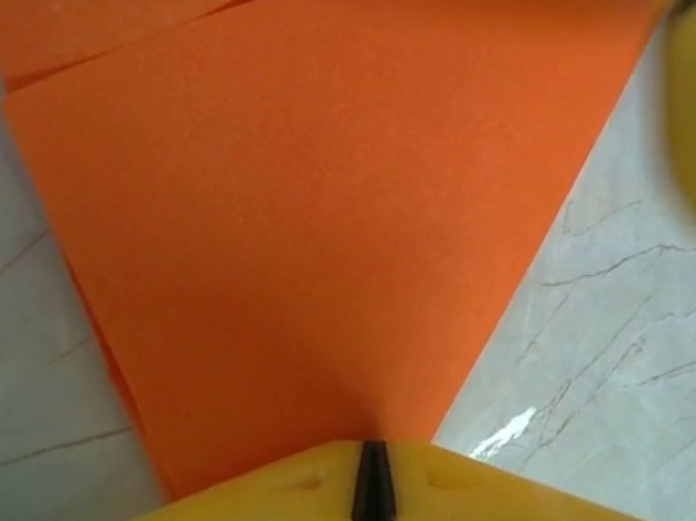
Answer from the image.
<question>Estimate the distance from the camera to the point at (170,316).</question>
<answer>7.6 centimeters</answer>
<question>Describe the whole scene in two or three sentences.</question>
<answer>Layers of plain orange paper, possibly folded, lie on a pale grey surface with dark, marble-like veins. The yellow tips of the gripper show at the bottom edge, with a dark strip between them. Another blurry yellow shape is at the right edge.</answer>
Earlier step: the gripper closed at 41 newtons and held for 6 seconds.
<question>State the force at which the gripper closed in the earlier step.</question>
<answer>The gripper closed at 41 newtons.</answer>
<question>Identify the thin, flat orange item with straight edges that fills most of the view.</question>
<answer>It is a piece of orange paper.</answer>
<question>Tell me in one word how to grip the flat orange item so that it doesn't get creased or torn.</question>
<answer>Gently</answer>
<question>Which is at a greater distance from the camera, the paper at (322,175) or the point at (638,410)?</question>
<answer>the point at (638,410)</answer>
